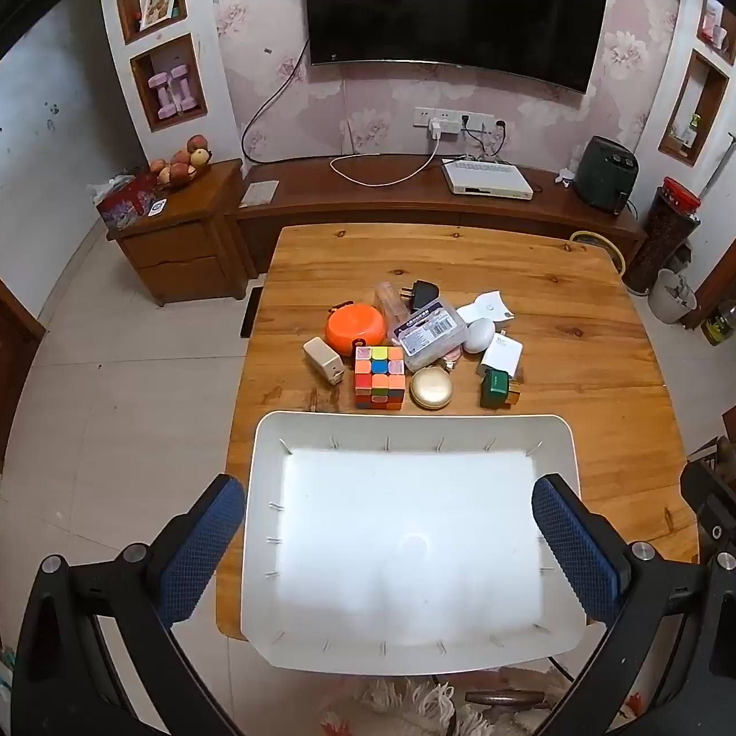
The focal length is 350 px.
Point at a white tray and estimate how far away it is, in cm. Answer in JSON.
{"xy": [270, 453], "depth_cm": 33.7}
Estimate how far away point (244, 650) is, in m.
0.739
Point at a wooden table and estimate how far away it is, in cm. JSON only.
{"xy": [553, 295], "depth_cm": 51.5}
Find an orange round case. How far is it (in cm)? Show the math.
Pixel: (355, 327)
Opposite edges: (322, 338), (383, 315)
Size in pixels = sqrt((383 - 322)**2 + (338 - 315)**2) = 65 px
Actual size ~ 8.0 cm
Depth = focal length * actual size / size in pixels = 350 * 8.0 / 65 = 43.1 cm
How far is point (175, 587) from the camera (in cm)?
6.4
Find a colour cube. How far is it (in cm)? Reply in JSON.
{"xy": [379, 378], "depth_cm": 37.6}
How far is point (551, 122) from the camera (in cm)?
106.3
